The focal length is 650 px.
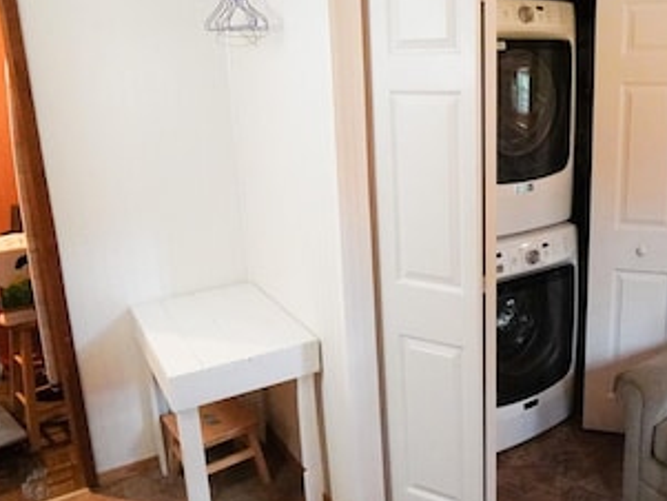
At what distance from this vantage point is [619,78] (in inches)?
99.4

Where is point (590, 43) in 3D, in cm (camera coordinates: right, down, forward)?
(114, -93, 272)

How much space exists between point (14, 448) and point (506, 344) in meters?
2.34

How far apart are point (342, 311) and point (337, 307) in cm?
3

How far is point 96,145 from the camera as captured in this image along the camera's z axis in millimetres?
2785

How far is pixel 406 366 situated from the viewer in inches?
89.9

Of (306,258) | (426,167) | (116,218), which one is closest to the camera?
(426,167)

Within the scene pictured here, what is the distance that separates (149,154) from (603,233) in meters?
1.93

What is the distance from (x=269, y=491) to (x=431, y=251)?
1.37 meters

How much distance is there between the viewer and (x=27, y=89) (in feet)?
8.71

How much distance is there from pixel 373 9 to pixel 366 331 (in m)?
1.05

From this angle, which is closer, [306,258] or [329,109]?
[329,109]

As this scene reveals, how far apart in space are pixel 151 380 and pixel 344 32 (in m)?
1.77

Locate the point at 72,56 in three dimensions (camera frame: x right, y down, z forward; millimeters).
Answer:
(-938, -728, 2687)

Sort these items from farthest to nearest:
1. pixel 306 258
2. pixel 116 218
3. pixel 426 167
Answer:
pixel 116 218 > pixel 306 258 > pixel 426 167

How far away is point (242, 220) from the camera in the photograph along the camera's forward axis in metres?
3.06

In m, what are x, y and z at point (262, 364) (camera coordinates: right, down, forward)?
(-0.22, 0.39, 2.38)

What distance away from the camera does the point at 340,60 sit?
2016 millimetres

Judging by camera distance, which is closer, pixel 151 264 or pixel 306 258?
pixel 306 258

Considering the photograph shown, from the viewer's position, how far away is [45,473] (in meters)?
3.24

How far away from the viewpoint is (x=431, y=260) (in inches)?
83.0

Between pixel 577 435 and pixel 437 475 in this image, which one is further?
pixel 577 435

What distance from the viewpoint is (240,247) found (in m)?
3.11
